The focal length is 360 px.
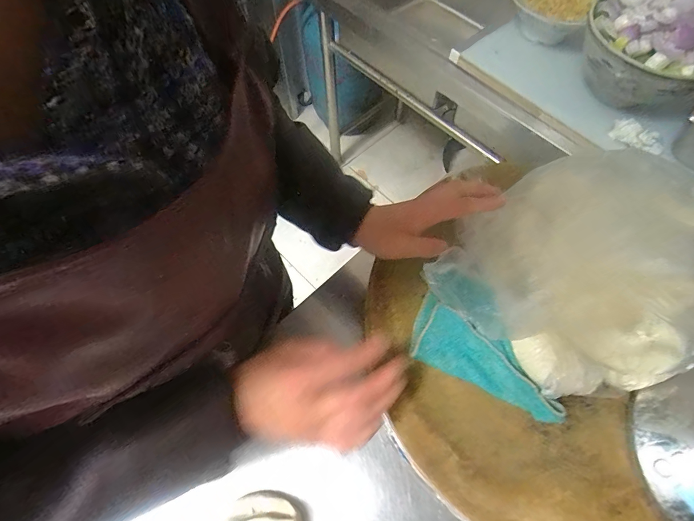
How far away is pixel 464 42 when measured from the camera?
1.094 m

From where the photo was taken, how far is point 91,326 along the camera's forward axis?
17.5 cm

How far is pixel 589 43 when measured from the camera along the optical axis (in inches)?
24.12

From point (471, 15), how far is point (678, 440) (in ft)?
3.837

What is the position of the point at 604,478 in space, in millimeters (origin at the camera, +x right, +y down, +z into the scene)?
(252, 212, 348)

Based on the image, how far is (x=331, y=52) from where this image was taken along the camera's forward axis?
1.121 metres

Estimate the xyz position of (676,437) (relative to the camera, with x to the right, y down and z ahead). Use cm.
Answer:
(31.1, 16.7, 33.1)

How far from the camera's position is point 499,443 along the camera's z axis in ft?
1.204

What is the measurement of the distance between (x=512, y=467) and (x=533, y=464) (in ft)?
0.072

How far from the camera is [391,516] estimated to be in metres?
0.435

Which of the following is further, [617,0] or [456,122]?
[456,122]

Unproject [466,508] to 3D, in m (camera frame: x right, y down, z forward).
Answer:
(0.114, 0.233, 0.346)

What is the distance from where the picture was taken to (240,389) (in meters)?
0.319

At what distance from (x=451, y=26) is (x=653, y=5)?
70.2cm

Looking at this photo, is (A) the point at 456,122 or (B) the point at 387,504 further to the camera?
(A) the point at 456,122

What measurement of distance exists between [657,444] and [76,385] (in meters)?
0.467

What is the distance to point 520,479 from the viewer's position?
0.354 m

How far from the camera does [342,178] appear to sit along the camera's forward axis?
408 millimetres

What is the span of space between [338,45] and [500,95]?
58.5cm

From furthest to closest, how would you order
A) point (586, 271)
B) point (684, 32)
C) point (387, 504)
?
point (684, 32)
point (387, 504)
point (586, 271)

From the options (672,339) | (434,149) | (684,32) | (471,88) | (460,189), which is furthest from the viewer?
(434,149)

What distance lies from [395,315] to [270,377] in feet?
0.542

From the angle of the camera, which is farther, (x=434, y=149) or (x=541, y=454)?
(x=434, y=149)
